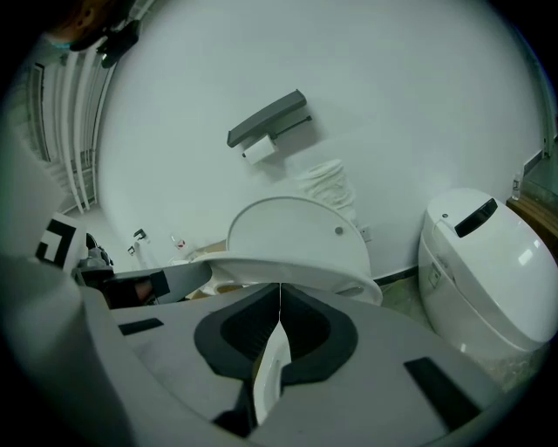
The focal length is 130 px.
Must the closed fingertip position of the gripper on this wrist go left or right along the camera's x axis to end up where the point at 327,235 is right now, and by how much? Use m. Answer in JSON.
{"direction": "right", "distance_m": 0.096}

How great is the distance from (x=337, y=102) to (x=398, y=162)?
30.9cm

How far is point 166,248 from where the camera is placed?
3.494ft

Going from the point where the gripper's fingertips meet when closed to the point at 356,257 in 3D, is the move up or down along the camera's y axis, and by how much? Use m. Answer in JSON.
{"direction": "down", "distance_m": 0.023}

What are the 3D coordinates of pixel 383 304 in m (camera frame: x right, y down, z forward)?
(0.586, 0.483, 0.567)

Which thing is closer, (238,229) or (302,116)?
(238,229)

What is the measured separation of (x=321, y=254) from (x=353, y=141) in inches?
15.85

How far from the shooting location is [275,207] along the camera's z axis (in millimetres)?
255

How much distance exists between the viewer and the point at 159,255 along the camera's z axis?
1228mm

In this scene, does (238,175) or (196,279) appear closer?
(196,279)

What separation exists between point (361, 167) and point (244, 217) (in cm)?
44.0

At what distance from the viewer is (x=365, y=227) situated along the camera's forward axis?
0.526 m

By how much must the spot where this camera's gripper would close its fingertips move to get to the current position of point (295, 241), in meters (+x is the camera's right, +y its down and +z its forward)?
(0.037, -0.008, 0.165)

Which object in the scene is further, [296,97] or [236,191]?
[236,191]

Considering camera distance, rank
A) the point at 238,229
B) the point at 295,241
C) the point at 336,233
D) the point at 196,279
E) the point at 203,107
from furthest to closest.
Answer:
the point at 203,107
the point at 238,229
the point at 295,241
the point at 336,233
the point at 196,279

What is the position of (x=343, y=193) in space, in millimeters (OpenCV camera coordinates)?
(124, -51, 242)

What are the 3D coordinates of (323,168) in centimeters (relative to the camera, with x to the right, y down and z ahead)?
(7.9, -9.4, 23.2)

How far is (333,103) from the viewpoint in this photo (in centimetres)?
34.0

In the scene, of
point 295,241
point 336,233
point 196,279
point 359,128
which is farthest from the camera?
point 359,128

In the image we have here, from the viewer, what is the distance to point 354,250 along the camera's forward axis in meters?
0.237

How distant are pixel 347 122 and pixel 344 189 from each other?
0.313m

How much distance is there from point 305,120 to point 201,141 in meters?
0.449

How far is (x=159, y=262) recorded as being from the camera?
49.54 inches

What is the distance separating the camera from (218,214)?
669 millimetres

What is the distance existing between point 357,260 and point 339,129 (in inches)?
16.47

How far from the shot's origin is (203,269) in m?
0.136

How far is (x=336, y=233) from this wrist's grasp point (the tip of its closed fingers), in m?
0.174
